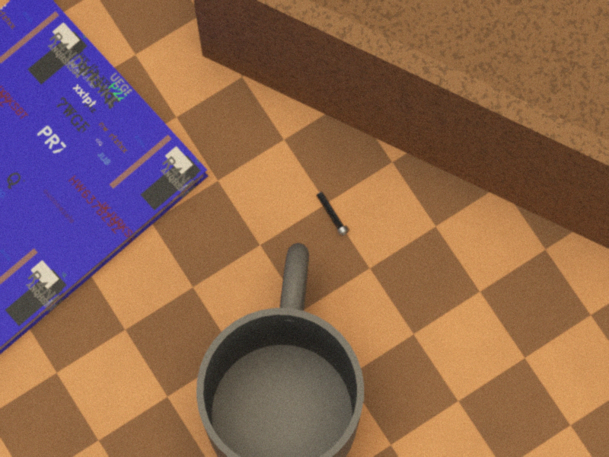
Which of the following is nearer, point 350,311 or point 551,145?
point 551,145

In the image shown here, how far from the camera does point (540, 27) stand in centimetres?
92.0

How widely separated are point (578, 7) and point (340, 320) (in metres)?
0.196

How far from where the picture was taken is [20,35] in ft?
2.981

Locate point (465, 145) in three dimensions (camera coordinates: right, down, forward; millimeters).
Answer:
(74, -38, 852)

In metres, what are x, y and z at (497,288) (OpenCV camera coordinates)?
(0.092, 0.029, 0.894)

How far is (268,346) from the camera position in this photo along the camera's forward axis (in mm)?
883

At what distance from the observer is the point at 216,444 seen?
793 millimetres

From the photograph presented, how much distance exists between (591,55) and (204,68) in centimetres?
19.1

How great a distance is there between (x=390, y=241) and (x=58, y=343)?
166 millimetres

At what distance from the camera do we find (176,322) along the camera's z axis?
89.0cm

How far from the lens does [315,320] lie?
0.805m

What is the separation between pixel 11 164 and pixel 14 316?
74mm

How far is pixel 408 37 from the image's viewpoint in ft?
3.015

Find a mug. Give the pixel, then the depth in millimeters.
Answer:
(281,380), 880 millimeters

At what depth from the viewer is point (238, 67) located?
90.8 centimetres

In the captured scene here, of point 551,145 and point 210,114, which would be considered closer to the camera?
point 551,145
